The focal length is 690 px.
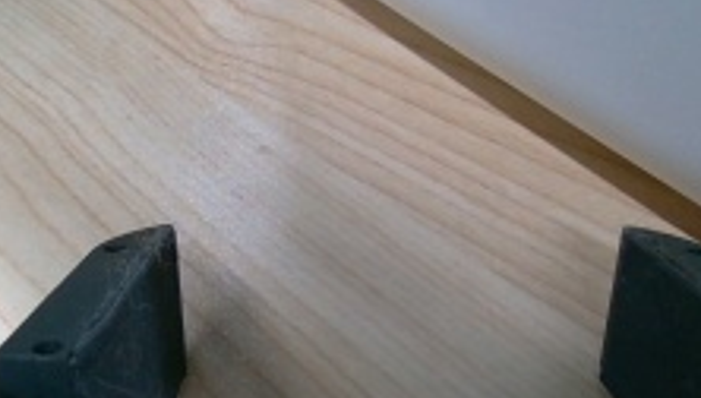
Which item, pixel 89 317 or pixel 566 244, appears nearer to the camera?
pixel 89 317

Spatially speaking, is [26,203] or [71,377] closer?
[71,377]

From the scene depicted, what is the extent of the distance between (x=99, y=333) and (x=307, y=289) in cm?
4.7

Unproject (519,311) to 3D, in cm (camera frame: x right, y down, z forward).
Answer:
(2.7, 1.8, 10.9)

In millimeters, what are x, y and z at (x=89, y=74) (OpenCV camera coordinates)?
(-51, -24, 135)

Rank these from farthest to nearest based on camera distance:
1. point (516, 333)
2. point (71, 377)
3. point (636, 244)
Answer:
point (516, 333) → point (636, 244) → point (71, 377)

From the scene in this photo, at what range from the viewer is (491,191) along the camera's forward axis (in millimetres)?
121

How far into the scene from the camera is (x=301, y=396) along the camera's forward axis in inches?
3.97

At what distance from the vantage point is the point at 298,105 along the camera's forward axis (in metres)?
0.131

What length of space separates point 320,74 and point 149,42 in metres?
0.035

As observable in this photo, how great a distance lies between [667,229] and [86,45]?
115mm

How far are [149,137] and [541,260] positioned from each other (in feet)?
0.239

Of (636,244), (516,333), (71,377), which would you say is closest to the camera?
(71,377)

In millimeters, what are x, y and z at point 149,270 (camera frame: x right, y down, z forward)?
(-24, 9, 81)

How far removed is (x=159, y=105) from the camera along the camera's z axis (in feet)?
0.428

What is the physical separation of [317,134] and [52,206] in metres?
0.048

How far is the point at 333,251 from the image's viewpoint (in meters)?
0.114

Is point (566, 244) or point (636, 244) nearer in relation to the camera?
point (636, 244)

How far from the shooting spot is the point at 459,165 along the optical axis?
0.124 m

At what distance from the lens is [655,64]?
0.097 metres

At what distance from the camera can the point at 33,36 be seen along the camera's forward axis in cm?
14.0

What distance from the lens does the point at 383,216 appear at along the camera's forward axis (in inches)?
4.65

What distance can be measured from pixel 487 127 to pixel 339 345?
2.00 inches
